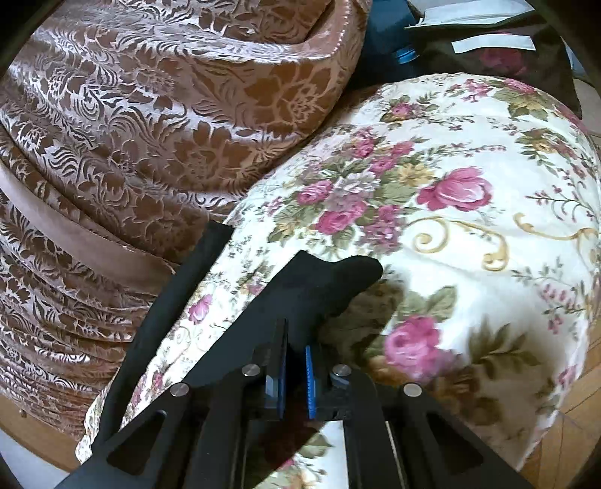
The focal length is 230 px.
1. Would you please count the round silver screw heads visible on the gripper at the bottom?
There are four round silver screw heads visible on the gripper.
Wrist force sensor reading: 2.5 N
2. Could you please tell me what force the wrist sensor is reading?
The wrist force sensor is reading 2.5 N.
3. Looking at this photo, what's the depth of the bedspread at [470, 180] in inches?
I'd say 5.7in.
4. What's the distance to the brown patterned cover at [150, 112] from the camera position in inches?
About 12.8in from the camera.
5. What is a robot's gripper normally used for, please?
Grasping and holding objects.
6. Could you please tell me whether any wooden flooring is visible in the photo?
Yes, some wooden flooring is visible.
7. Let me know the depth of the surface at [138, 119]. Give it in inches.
About 12.7in.
